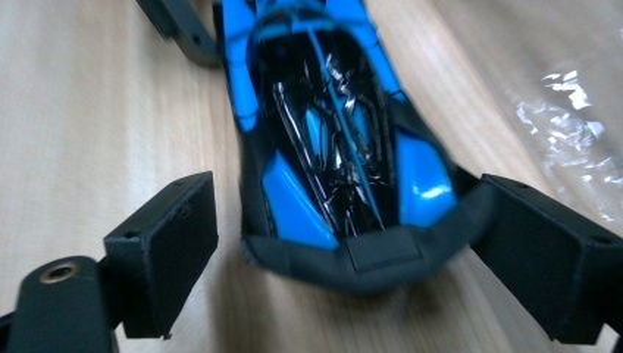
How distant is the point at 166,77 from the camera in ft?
0.482

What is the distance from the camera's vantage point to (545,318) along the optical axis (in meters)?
0.068

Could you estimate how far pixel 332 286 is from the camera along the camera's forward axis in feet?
0.255

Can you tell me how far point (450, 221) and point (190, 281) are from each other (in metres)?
0.063

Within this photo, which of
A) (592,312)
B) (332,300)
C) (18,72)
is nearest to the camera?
(592,312)

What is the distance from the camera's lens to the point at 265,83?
11.1cm

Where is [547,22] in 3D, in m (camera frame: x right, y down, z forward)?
(0.131, -0.085, 0.174)

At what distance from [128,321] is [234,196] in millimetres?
60

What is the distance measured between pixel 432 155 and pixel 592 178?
0.308 feet

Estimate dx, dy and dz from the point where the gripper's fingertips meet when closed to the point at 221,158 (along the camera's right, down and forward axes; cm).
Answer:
(-4.4, -1.6, 1.5)

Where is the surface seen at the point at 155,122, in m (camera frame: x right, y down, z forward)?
(-0.065, -0.023, 0.134)

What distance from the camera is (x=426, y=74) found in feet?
0.502

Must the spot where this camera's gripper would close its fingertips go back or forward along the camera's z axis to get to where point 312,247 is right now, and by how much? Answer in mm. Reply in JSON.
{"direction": "back", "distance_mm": 32}

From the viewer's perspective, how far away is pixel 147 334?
0.203 ft

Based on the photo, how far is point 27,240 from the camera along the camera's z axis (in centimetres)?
10.8

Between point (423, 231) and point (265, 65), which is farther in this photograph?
point (265, 65)

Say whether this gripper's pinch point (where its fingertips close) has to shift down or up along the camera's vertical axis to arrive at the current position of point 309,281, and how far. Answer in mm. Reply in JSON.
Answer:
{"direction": "down", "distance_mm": 17}

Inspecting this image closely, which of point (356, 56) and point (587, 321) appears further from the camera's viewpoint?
point (356, 56)

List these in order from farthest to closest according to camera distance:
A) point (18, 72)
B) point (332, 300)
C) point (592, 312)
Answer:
point (18, 72)
point (332, 300)
point (592, 312)

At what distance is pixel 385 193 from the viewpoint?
0.284 ft

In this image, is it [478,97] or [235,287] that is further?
[478,97]

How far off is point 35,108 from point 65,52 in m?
0.035

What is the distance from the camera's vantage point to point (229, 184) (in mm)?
121

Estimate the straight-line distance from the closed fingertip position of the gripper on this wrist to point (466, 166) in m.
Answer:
0.058

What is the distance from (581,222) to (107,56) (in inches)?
7.41

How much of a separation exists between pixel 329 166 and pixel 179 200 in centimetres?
4.3

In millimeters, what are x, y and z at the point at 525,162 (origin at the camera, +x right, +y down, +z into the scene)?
(88, -6, 130)
